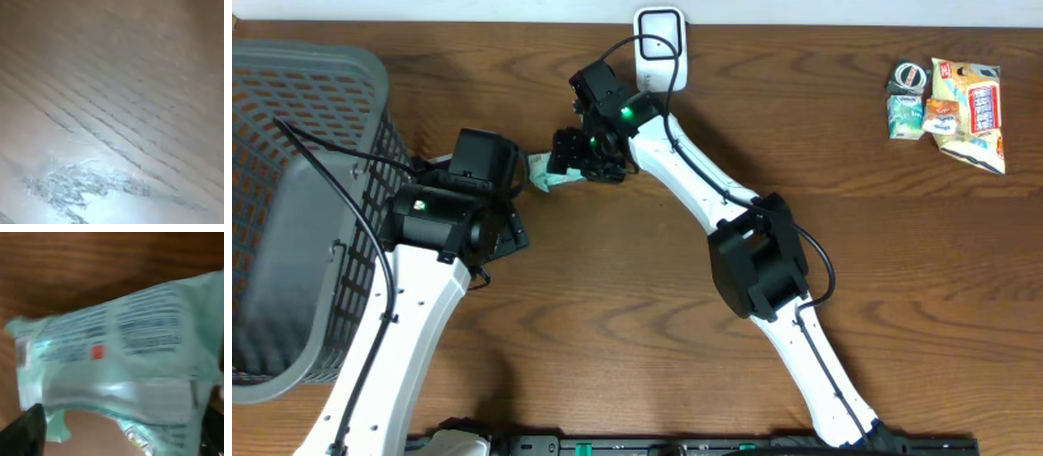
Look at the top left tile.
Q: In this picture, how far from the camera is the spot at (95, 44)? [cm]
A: 28.5 cm
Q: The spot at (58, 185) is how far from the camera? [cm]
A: 29.5 cm
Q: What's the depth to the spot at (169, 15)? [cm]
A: 27.7 cm
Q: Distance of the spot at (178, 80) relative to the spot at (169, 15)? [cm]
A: 3.9 cm
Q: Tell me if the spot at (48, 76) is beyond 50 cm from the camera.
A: no
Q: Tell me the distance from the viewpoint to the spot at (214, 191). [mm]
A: 282 mm
